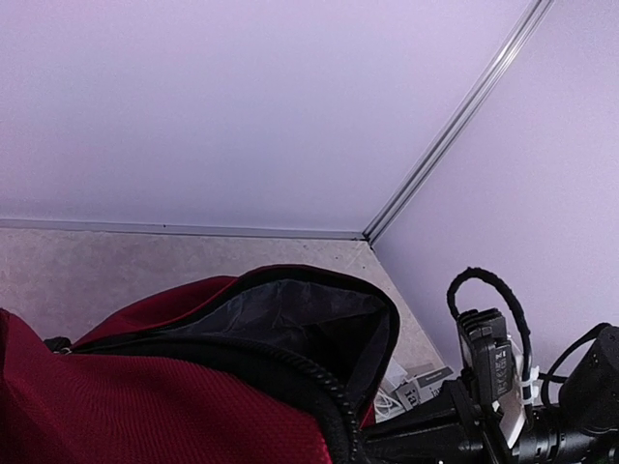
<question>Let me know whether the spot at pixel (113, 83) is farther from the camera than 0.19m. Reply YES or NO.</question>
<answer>YES</answer>
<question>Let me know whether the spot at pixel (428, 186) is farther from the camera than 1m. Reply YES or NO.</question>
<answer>NO</answer>
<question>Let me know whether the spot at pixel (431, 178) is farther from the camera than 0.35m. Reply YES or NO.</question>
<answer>YES</answer>
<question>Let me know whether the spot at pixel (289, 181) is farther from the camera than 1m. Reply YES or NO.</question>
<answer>NO</answer>
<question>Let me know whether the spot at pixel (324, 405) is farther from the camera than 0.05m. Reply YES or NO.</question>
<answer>YES</answer>
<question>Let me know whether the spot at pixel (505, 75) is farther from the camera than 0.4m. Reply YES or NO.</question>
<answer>YES</answer>
